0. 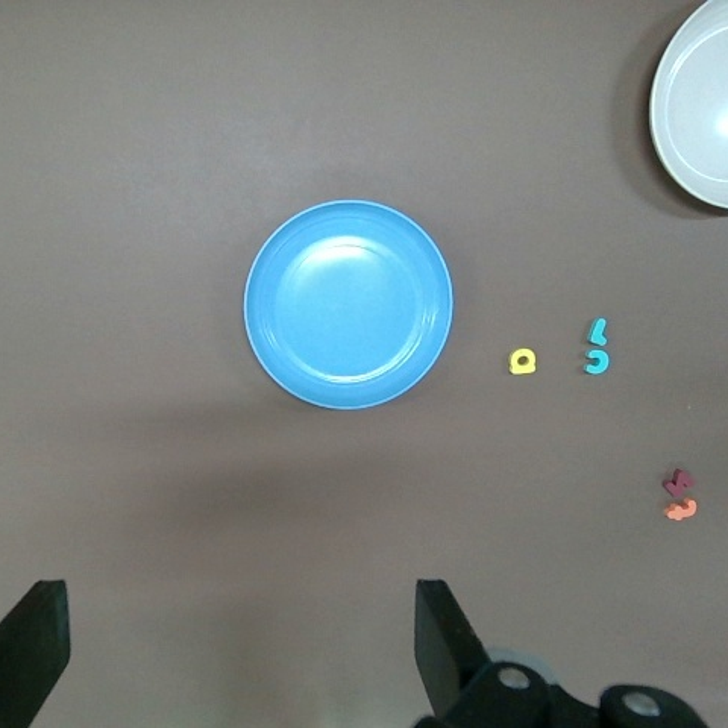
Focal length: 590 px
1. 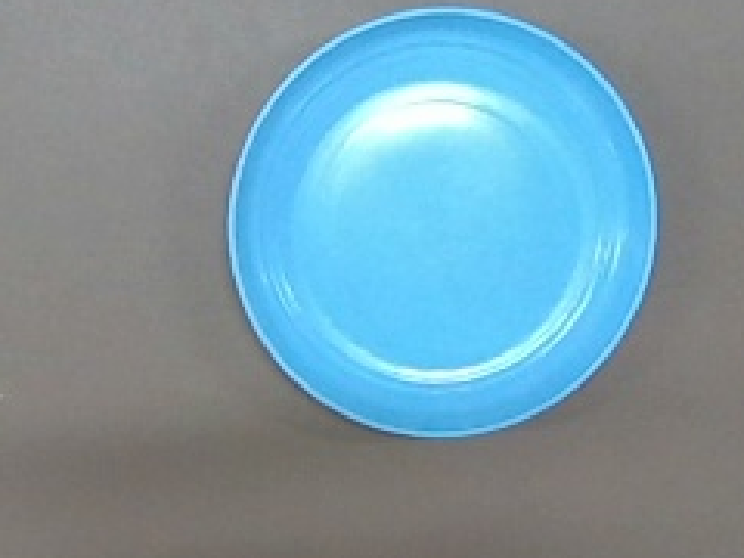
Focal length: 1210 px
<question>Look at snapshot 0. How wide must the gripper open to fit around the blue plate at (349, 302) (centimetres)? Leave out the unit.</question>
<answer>19.8</answer>
